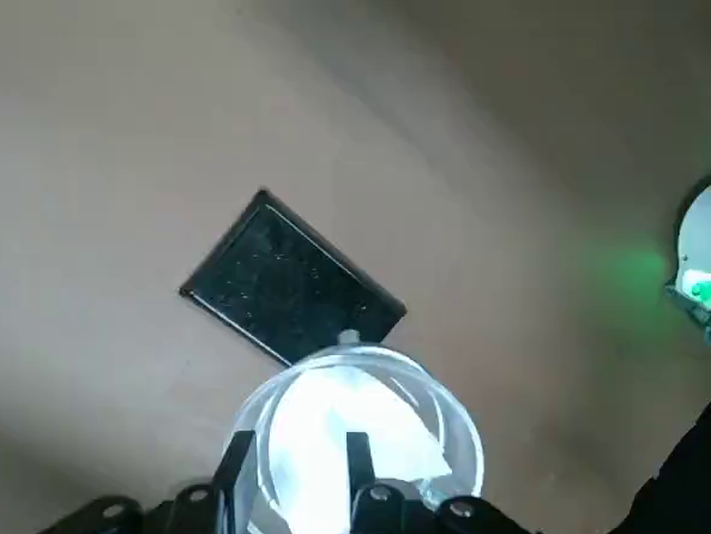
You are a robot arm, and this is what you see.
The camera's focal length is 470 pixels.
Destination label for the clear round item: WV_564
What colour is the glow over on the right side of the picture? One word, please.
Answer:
Green
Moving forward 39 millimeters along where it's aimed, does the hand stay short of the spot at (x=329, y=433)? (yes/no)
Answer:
no
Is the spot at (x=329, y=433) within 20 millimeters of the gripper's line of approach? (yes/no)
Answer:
yes
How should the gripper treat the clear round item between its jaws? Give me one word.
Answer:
Gently
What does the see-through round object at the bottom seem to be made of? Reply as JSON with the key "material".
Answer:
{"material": "clear plastic or glass"}
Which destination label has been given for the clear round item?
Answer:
It's WV_564
